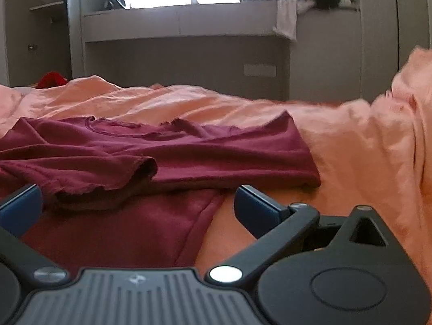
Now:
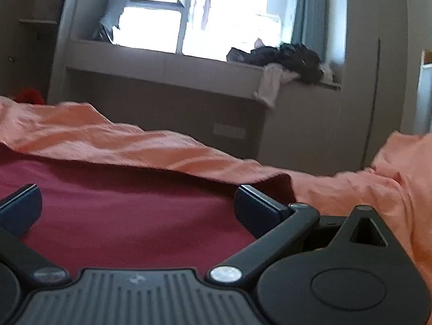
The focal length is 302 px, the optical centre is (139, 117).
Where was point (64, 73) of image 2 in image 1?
[84, 48]
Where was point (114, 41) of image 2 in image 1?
[126, 5]
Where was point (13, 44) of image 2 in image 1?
[30, 32]
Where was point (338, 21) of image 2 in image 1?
out of view
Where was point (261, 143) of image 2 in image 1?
[290, 78]
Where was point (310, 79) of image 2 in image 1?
[326, 4]
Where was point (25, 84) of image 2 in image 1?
[52, 67]
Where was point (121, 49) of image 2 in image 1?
[134, 12]
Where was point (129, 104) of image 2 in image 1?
[156, 63]
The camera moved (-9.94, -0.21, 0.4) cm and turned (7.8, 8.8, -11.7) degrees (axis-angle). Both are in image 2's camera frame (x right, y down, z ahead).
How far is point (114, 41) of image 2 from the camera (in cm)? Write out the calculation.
Match in image 1: (126, 5)
Lens distortion: too large to triangulate
Depth ≈ 223.5 cm
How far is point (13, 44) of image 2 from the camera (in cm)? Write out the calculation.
Match in image 1: (30, 32)
Lens distortion: too large to triangulate
Depth ≈ 215.6 cm
